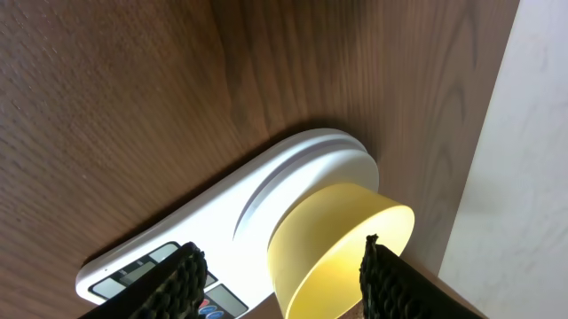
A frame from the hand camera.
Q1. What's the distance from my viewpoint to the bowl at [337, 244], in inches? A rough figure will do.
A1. approximately 6 inches

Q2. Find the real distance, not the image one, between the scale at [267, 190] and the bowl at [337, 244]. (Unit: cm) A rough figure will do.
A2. approximately 6 centimeters

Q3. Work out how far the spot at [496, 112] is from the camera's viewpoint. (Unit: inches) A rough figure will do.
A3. approximately 16 inches

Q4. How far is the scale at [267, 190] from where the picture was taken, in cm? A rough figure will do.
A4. approximately 19 centimeters

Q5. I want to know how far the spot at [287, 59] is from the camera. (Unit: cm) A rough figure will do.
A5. approximately 18 centimeters

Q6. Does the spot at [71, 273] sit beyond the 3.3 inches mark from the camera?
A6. yes

